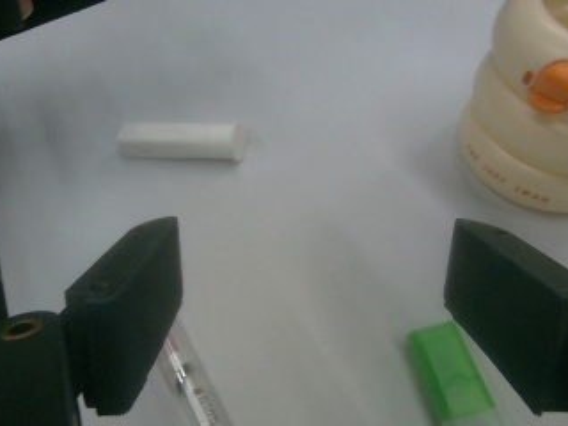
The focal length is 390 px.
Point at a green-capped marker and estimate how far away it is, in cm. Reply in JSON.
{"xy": [448, 371], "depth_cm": 17.2}
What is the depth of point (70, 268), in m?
0.244
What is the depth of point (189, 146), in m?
0.263
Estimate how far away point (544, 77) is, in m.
0.161
